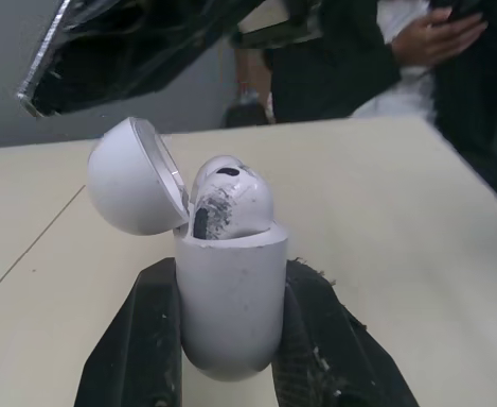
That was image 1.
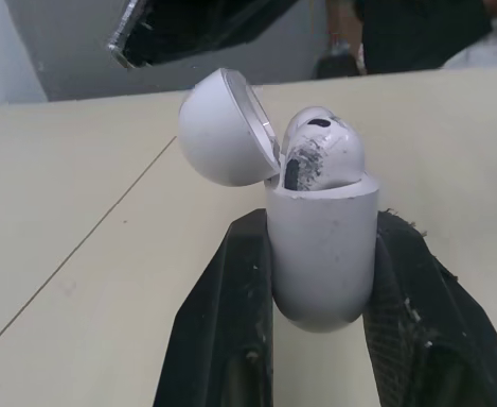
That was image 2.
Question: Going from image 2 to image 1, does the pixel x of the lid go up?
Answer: no

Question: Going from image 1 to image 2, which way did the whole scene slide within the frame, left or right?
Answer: right

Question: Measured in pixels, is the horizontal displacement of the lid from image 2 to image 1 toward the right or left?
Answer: left

